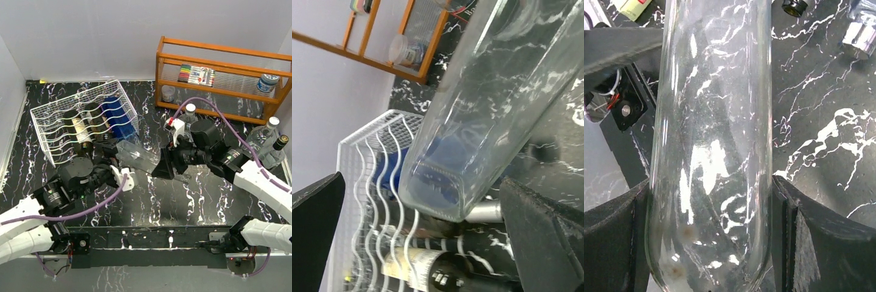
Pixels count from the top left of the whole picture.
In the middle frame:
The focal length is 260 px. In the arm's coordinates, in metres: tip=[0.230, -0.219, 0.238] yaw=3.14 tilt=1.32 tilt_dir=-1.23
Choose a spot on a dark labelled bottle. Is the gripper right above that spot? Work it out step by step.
Dark labelled bottle: at (426, 271)
Going straight down, the gripper lands at: (433, 181)
Error right in the image: about -0.192 m
Error up in the image: about -0.089 m
Image right, in the arm's axes = (cos(yaw), sin(yaw)) = (cos(3.14), sin(3.14)) = (-1.000, 0.002)
Image up, in the arm's axes = (-sin(yaw), cos(yaw)) = (-0.002, -1.000)
Move = error right * image right + error up * image up = -0.192 * (-1.000, 0.002) + (-0.089) * (-0.002, -1.000) = (0.192, 0.089) m
Goal = tip + move = (0.230, -0.219) + (0.192, 0.089) = (0.422, -0.130) m
Distance to move = sqrt(0.192^2 + 0.089^2) = 0.212 m
Lined up (within 0.02 m)? 0.212 >= 0.02, so no
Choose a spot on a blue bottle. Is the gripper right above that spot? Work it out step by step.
Blue bottle: at (391, 167)
Going straight down, the gripper lands at: (433, 181)
Error right in the image: about -0.309 m
Error up in the image: about 0.077 m
Image right, in the arm's axes = (cos(yaw), sin(yaw)) = (cos(3.14), sin(3.14)) = (-1.000, 0.002)
Image up, in the arm's axes = (-sin(yaw), cos(yaw)) = (-0.002, -1.000)
Move = error right * image right + error up * image up = -0.309 * (-1.000, 0.002) + 0.077 * (-0.002, -1.000) = (0.309, -0.078) m
Goal = tip + move = (0.230, -0.219) + (0.309, -0.078) = (0.539, -0.297) m
Distance to move = sqrt(0.309^2 + (-0.078)^2) = 0.319 m
Lined up (within 0.02 m)? 0.319 >= 0.02, so no
